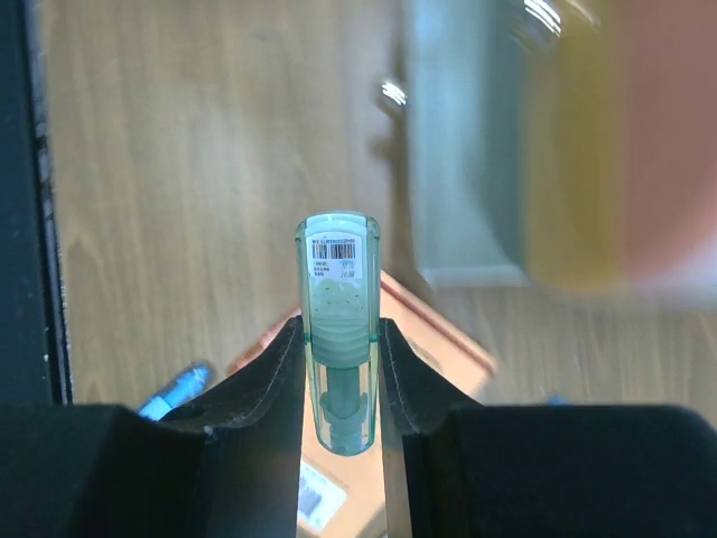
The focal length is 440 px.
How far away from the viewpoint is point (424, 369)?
0.10 metres

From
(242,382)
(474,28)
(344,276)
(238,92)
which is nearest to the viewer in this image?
(242,382)

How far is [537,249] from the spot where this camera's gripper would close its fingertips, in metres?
0.11

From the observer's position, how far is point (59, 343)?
0.33 meters

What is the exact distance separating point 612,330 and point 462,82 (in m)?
0.21

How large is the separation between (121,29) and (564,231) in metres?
0.34

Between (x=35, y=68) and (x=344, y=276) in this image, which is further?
(x=35, y=68)

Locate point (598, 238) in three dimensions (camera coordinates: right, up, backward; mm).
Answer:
(85, 12, -156)

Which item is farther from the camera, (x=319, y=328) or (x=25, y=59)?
(x=25, y=59)

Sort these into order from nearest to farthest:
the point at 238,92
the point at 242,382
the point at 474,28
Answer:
the point at 242,382 → the point at 474,28 → the point at 238,92

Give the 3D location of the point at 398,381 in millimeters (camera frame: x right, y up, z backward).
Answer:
(8, -23, -91)

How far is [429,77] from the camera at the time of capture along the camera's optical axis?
0.28 metres

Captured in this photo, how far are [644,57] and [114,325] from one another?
0.35 metres

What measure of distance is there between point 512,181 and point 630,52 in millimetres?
149

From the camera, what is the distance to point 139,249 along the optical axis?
32.4cm

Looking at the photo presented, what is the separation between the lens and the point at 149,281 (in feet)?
1.06

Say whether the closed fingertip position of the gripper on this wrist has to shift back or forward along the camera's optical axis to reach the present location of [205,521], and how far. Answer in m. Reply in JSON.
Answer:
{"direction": "back", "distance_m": 0.092}

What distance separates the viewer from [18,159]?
324 millimetres

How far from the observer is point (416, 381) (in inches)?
3.56

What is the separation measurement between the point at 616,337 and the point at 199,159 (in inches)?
13.13

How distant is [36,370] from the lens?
327mm

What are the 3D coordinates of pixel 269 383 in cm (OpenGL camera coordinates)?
(-1.9, -2.3, -9.1)

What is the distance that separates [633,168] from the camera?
0.444 ft

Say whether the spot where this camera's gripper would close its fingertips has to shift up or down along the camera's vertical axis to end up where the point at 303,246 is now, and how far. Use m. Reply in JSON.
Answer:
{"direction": "up", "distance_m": 0.027}

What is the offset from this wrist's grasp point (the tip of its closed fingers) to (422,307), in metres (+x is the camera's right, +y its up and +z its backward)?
(0.048, -0.005, -0.150)

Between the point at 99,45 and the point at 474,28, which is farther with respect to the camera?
the point at 99,45

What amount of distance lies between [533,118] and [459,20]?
0.12 m
